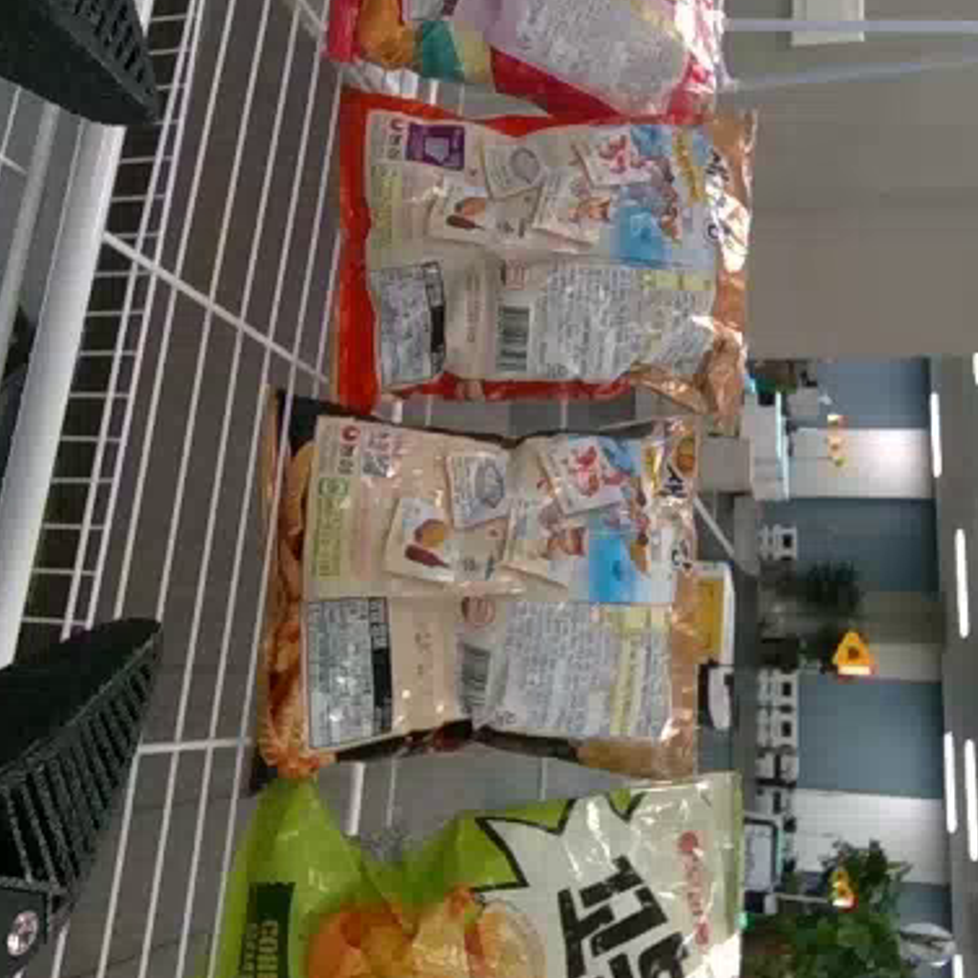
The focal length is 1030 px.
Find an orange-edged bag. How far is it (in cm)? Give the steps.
Location: (527, 255)
Edge pixels: (343, 248), (745, 266)
Size in the image = sqrt((745 - 343)^2 + (266 - 248)^2) = 402 px
Real size ≈ 20.0 cm
Depth = focal length * real size / size in the image = 1030 * 20.0 / 402 = 51.2 cm
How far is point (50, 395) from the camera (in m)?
0.32
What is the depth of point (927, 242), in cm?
172.5
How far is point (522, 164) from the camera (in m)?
0.51
